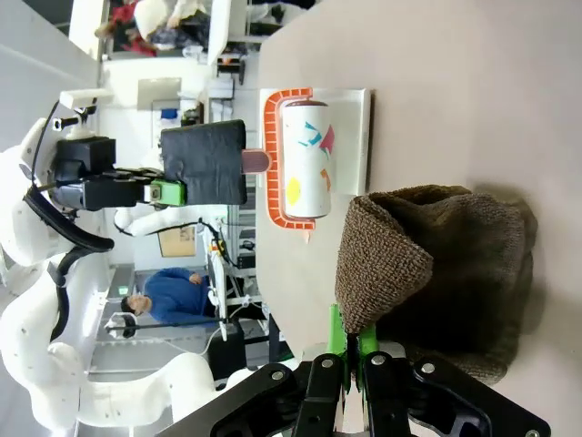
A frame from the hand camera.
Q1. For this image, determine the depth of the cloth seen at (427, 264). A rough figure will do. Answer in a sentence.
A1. The depth is 11 centimeters.

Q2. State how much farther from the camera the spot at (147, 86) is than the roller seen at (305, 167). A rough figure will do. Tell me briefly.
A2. Approximately 455 centimeters.

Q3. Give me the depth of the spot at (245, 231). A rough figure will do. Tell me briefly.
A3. 213 centimeters, roughly.

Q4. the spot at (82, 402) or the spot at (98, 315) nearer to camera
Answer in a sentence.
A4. The spot at (82, 402) is closest.

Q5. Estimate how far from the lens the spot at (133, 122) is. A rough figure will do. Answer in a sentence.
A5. The spot at (133, 122) sits about 496 centimeters away.

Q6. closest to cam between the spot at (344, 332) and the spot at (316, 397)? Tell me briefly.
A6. The spot at (316, 397).

